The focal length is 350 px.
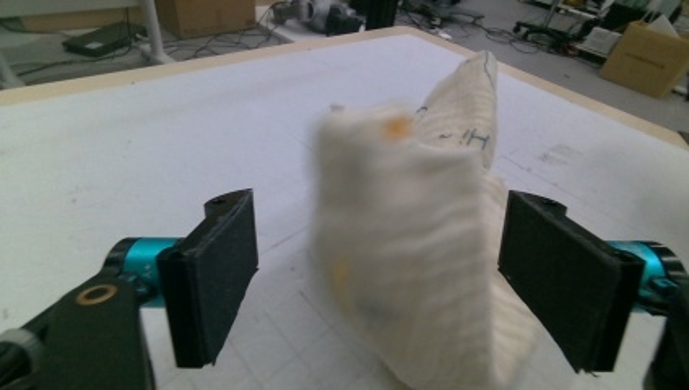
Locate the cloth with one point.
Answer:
[407,236]

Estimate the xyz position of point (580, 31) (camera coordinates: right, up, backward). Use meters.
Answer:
(2.030, 1.385, -2.981)

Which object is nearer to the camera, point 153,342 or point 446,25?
point 153,342

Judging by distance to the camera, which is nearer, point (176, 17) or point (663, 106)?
point (176, 17)

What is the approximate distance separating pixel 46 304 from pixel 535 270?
19.3cm

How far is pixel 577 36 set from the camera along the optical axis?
9.689 ft

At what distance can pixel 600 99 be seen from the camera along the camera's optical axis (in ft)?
7.354

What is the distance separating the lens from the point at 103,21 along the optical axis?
1.975 metres

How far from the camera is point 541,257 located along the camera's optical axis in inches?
3.20

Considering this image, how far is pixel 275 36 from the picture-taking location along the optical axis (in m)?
2.277

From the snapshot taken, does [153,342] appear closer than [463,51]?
Yes

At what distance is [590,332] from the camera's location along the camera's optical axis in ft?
0.214

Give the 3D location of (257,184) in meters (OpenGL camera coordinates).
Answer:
(-0.057, 0.006, -0.232)

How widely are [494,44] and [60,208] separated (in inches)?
127.79

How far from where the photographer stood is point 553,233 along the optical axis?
7.8 centimetres

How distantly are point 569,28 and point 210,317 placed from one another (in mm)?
4018

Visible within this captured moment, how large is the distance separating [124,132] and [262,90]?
126 mm

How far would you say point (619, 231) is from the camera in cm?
24.5
